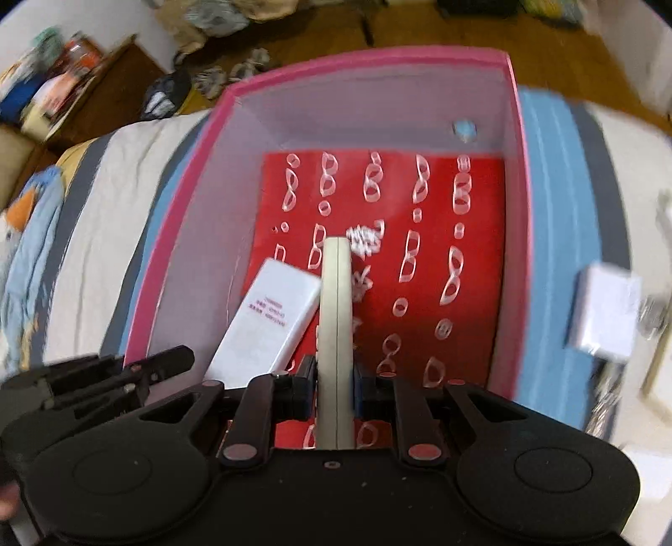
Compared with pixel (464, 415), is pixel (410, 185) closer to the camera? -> nope
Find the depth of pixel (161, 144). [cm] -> 41.5 cm
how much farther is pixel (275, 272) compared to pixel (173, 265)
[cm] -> 3.7 cm
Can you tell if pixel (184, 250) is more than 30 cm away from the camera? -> nope
